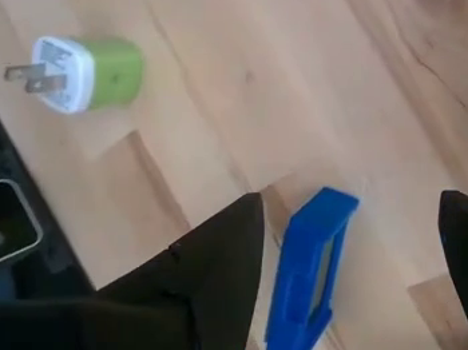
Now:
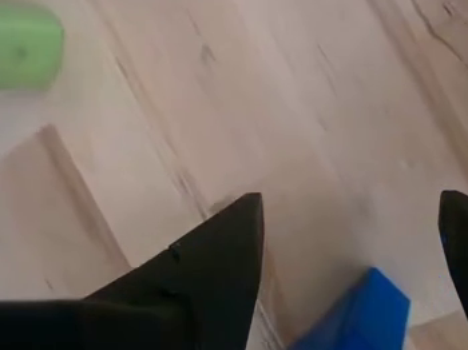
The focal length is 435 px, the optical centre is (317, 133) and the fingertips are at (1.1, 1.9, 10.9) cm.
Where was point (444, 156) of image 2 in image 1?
[430, 154]
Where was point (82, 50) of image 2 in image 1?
[156, 72]
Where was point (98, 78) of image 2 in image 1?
[169, 93]
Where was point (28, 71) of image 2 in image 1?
[120, 91]
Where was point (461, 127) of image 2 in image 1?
[442, 132]
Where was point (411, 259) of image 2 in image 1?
[408, 234]
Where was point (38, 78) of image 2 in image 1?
[126, 95]
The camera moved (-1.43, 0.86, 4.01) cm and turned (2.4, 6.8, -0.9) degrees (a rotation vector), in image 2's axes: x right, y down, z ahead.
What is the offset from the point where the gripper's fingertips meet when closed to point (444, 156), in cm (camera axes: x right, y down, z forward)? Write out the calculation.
Same point in image 1: (430, 154)
Lens distortion: small
With the camera's turn undone = (430, 154) rotated by (-2.4, -6.8, 0.9) degrees = (376, 173)
Shift in x = 376 - 444 = -68 px
Pixels from centre = 376 - 317 = 59 px
Depth = (focal length * move right - pixels from centre * move ahead) / shift = (435 * (-1.43) - 59 * 4.01) / (-68) = (-622.05 - 236.59) / (-68) = -858.64 / (-68) = 12.6 cm
Right of the camera = (x - centre x) * depth / focal length = (444 - 317) * 12.6 / 435 = 3.7 cm
Down from the camera = (y - centre y) * depth / focal length = (156 - 133) * 12.6 / 435 = 0.7 cm
Offset = (right, down, depth) - fingertips = (3.7, 0.7, 12.6) - (1.1, 1.9, 10.9) = (2.6, -1.2, 1.7) cm
If I closed now, would that point be between the fingertips? no
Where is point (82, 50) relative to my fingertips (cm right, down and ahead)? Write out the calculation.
Same point in image 1: (156, 72)
Lens distortion: small
With the camera's turn undone = (156, 72) rotated by (-2.4, -6.8, 0.9) degrees = (96, 85)
Shift in y = 85 - 50 = 35 px
Pixels from centre = 85 - 133 = -48 px
Depth = (focal length * move down - pixels from centre * move ahead) / shift = (435 * 0.86 - (-48) * 4.01) / 35 = (374.1 - (-192.48)) / 35 = 566.58 / 35 = 16.2 cm
Right of the camera = (x - centre x) * depth / focal length = (82 - 317) * 16.2 / 435 = -8.8 cm
Down from the camera = (y - centre y) * depth / focal length = (50 - 133) * 16.2 / 435 = -3.1 cm
Offset = (right, down, depth) - fingertips = (-8.8, -3.1, 16.2) - (1.1, 1.9, 10.9) = (-9.9, -5.0, 5.3) cm
If I closed now, would that point be between the fingertips? no
